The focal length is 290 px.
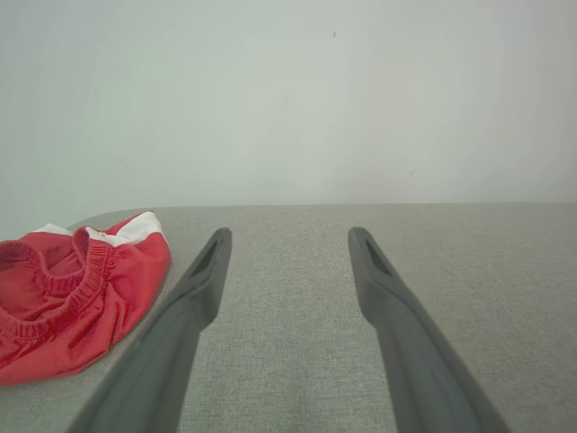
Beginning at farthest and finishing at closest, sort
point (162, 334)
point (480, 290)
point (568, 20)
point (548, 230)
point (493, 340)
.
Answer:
point (568, 20) → point (548, 230) → point (480, 290) → point (493, 340) → point (162, 334)

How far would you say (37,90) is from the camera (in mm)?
510

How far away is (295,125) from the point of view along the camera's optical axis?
1.817 ft

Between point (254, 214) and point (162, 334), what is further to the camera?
point (254, 214)

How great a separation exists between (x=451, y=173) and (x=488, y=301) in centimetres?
42.2

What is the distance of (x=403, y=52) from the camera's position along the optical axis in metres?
0.513

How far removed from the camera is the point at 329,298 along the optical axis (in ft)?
0.838

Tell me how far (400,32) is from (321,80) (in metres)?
0.153

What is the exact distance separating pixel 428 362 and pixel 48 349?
23.9 centimetres

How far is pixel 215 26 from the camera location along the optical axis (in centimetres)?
48.6

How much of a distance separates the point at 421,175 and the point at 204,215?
0.446 m

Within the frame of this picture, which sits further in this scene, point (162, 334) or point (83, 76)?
point (83, 76)

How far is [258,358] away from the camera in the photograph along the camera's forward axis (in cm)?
20.6

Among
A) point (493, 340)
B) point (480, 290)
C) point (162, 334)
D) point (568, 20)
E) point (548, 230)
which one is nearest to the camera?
point (162, 334)

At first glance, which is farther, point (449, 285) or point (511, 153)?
point (511, 153)

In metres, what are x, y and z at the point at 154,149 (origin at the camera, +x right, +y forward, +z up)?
(-0.258, 0.560, 0.129)

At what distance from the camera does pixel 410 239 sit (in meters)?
0.345

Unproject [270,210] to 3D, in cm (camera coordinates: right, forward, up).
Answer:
(-2.5, 42.0, 0.8)

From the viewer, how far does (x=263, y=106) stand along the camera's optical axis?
539mm

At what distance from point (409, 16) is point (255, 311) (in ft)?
1.765

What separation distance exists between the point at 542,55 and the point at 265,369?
27.77 inches

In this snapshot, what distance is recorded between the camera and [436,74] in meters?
0.528

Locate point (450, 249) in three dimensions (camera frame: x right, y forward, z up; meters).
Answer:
(0.183, 0.326, -0.037)
